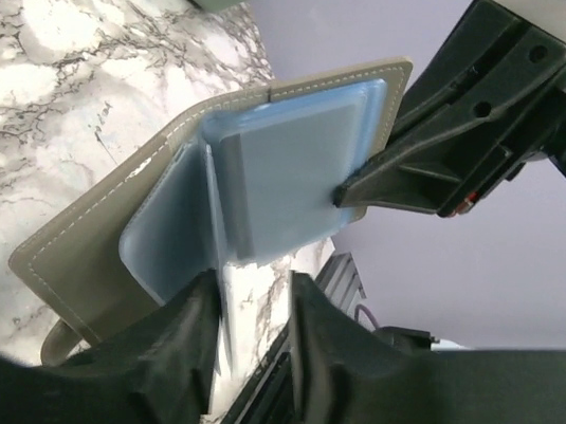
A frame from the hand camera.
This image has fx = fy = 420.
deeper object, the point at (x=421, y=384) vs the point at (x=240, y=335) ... The point at (x=240, y=335).
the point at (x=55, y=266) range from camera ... 11.8 centimetres.
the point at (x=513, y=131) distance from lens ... 22.0 centimetres.
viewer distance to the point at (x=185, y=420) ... 8.1 centimetres.
